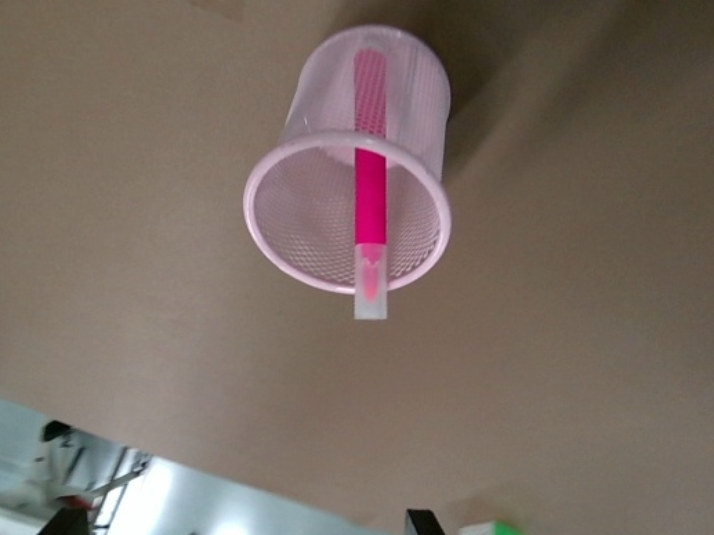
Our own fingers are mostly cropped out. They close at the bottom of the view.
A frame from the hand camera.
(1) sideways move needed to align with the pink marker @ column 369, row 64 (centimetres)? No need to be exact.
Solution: Right 5 centimetres
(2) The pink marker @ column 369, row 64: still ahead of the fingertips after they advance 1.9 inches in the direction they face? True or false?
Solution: True
